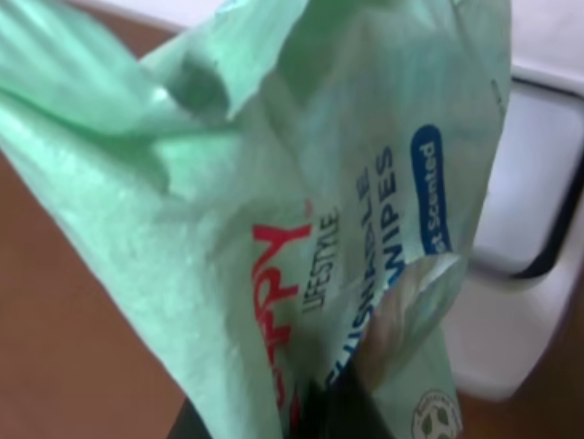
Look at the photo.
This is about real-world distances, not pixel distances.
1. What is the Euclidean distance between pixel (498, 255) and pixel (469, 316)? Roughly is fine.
1 inch
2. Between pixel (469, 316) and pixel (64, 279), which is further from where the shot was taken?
Pixel (64, 279)
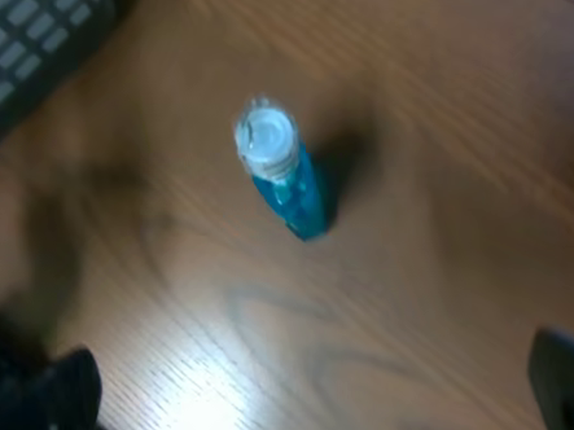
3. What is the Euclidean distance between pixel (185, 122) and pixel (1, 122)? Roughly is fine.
8 inches
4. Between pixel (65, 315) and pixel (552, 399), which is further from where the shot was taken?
Pixel (65, 315)
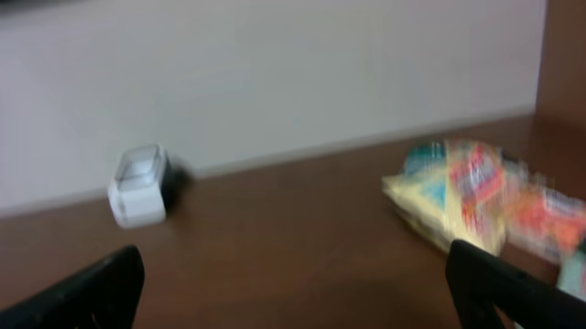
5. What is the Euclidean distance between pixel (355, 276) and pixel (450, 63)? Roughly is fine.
19 inches
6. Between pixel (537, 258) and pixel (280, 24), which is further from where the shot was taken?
Pixel (280, 24)
